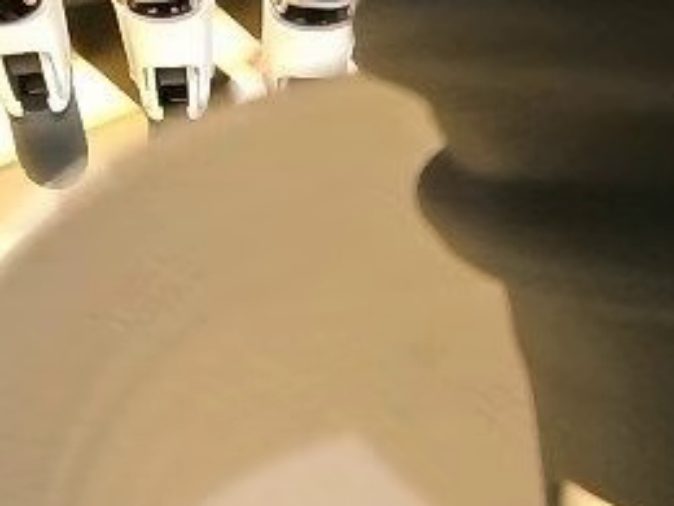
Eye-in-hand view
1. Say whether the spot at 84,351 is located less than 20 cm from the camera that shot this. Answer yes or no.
yes
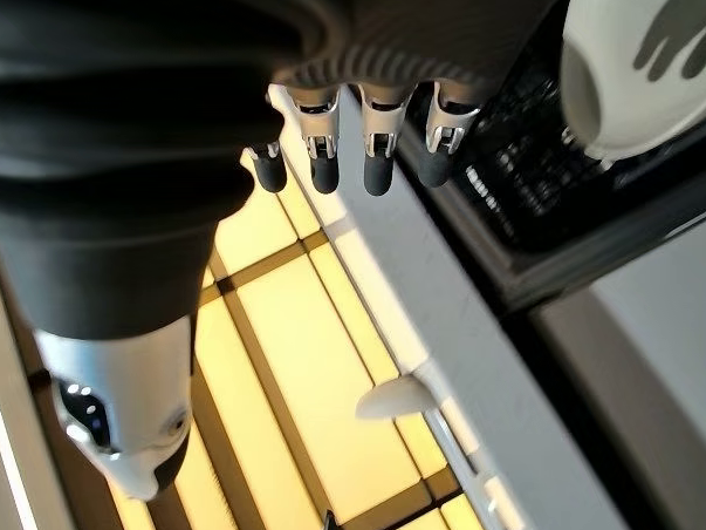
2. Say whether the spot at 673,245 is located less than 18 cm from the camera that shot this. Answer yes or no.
no
